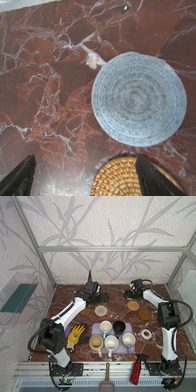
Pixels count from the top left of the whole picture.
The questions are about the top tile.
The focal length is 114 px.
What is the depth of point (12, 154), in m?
0.20
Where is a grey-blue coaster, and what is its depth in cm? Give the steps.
Location: (139, 99)
Edge pixels: (128, 145), (149, 55)
Span in pixels = sqrt((149 - 128)^2 + (145 - 55)^2) = 92 px
True span ≈ 10.5 cm
Distance = focal length * true span / span in pixels = 114 * 10.5 / 92 = 13.0 cm
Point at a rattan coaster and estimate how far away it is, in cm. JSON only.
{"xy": [116, 175], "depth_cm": 13.9}
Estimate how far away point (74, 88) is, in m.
0.17
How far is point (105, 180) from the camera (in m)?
0.14
